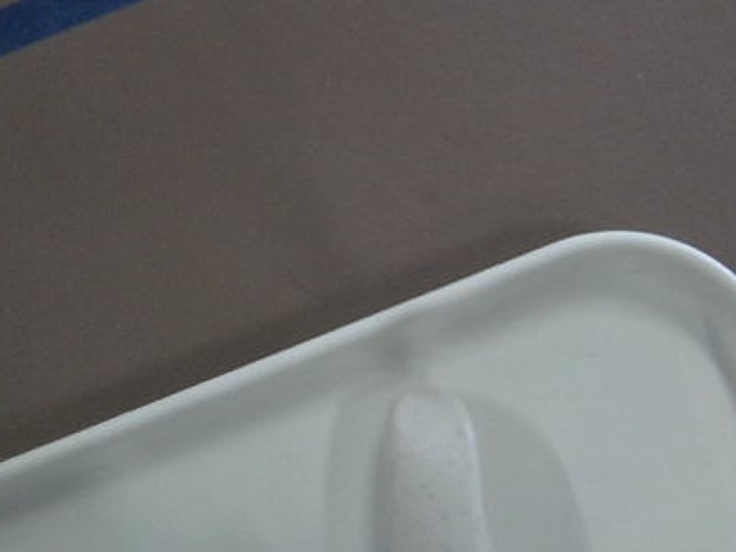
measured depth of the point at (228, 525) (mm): 169
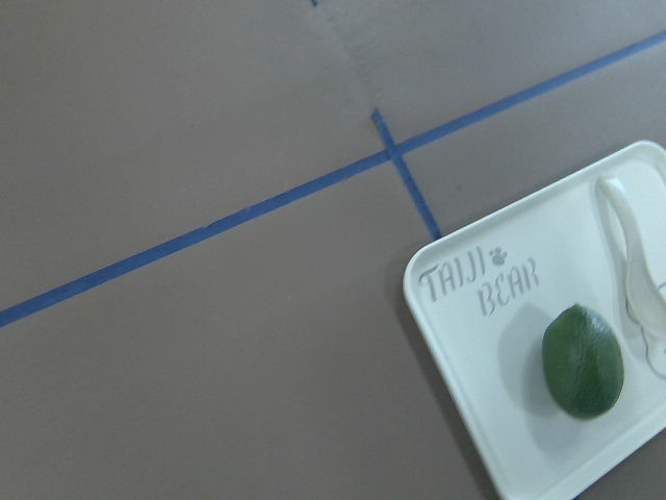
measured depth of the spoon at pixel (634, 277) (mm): 429
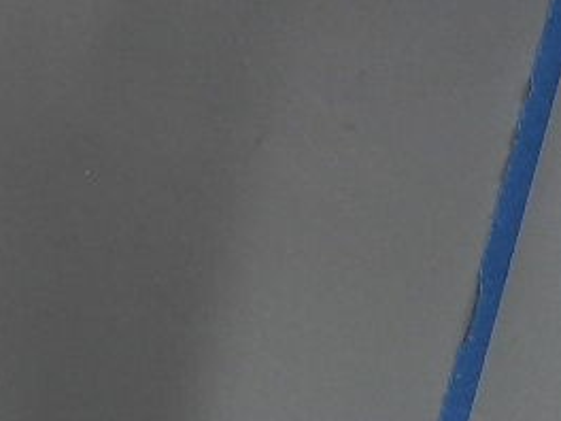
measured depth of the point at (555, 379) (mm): 368
